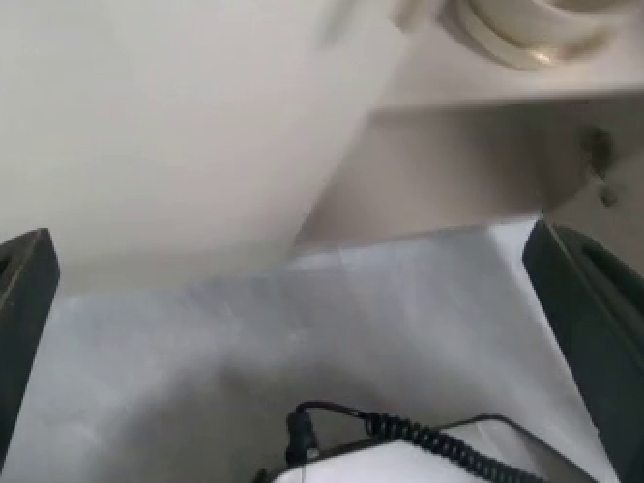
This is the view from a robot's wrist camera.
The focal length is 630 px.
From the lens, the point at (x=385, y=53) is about 33.3 centimeters away.
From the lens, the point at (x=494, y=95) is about 48.3 centimeters away.
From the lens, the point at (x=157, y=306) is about 73.1 centimeters away.
